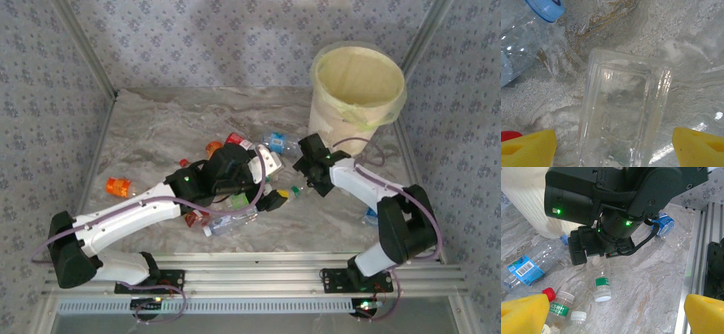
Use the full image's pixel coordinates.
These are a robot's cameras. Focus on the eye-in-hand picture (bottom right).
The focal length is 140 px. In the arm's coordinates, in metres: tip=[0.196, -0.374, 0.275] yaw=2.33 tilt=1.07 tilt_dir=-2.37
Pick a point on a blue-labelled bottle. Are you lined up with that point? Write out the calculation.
Blue-labelled bottle: at (663, 224)
Going straight down, the gripper lands at: (619, 333)
Gap right in the image ≈ 0.134 m
Gap up in the image ≈ 0.272 m
Image right, in the arm's axes = (cos(yaw), sin(yaw)) = (cos(2.33), sin(2.33)) = (-0.688, 0.725)
Image up, in the arm's axes = (-sin(yaw), cos(yaw)) = (-0.725, -0.688)
Move = gap right * image right + gap up * image up = 0.134 * (-0.688, 0.725) + 0.272 * (-0.725, -0.688) = (-0.289, -0.090) m
Goal = tip + move = (0.196, -0.374) + (-0.289, -0.090) = (-0.093, -0.464) m
Distance to move = sqrt((-0.289)^2 + (-0.090)^2) = 0.303 m
Lined up (within 0.02 m)? 0.303 >= 0.02, so no
